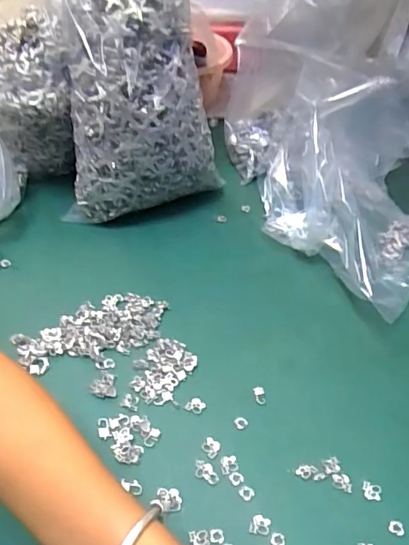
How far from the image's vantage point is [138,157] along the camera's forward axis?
0.509 meters

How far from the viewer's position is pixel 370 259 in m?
0.560

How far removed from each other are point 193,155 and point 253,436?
0.996 feet

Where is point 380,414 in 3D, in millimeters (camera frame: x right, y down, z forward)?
(147, 120, 407)

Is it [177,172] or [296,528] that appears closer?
[296,528]

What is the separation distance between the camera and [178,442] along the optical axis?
37.9 cm

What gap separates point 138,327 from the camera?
46.1 cm

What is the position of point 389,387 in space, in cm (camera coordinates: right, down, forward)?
(16.1, 10.1, 42.8)

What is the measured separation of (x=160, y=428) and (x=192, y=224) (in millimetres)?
278

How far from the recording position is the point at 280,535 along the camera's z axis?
0.331 meters

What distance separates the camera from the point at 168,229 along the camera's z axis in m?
0.587

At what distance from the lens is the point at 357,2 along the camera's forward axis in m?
0.750

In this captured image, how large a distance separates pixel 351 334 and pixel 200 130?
26.2 centimetres

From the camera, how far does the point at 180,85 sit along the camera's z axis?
49.8 cm

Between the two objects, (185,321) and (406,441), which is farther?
(185,321)

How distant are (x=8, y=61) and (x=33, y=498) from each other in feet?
1.439

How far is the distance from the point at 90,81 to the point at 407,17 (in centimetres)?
49.3

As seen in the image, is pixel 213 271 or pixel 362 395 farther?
pixel 213 271

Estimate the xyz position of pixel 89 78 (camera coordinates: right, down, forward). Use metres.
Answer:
(-0.112, -0.184, 0.489)

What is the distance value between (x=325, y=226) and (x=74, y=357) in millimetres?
285

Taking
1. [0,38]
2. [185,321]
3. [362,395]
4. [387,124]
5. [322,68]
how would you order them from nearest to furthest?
[362,395], [185,321], [0,38], [322,68], [387,124]

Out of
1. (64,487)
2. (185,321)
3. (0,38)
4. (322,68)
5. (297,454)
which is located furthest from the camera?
(322,68)

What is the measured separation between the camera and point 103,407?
39.4 cm
